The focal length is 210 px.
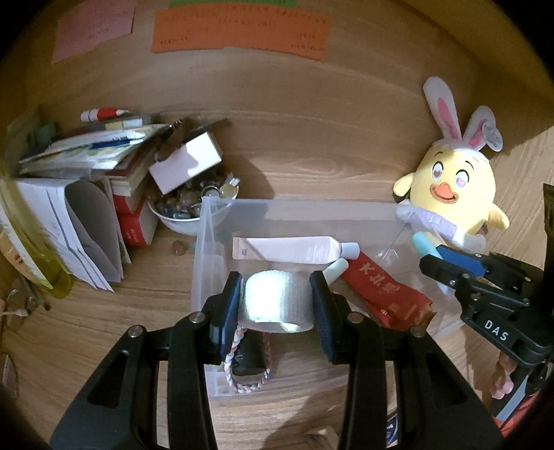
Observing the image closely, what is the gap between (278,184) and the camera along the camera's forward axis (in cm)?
31.2

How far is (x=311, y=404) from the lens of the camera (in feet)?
0.421

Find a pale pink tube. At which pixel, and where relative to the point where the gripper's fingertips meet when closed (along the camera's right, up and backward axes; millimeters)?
[291, 249], offset (16, 8, -95)

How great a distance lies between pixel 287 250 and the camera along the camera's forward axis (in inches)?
8.85

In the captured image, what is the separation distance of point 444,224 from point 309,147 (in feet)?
0.712

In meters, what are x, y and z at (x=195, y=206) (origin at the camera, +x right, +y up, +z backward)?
(-0.081, 0.017, -0.201)

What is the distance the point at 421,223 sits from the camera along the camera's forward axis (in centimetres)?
23.5

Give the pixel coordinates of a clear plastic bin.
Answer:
(298,211)

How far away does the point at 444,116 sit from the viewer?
22.4 centimetres

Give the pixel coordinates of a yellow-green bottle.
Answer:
(35, 249)

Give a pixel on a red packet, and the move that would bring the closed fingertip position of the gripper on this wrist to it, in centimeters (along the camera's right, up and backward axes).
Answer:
(384, 289), offset (12.1, -3.9, -8.0)

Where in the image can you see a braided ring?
[248, 378]

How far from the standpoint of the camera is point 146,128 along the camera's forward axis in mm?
147

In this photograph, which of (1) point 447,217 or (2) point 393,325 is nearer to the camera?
(2) point 393,325

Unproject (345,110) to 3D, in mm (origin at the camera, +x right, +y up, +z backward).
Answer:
(93, 153, -248)

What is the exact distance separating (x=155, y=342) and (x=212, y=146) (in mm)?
175

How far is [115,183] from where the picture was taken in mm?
153

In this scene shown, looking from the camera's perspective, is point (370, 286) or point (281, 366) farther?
point (370, 286)

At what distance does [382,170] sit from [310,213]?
0.662ft

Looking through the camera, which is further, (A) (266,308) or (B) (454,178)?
(B) (454,178)

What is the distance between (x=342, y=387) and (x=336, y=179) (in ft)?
0.933

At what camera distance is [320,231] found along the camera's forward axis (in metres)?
0.230
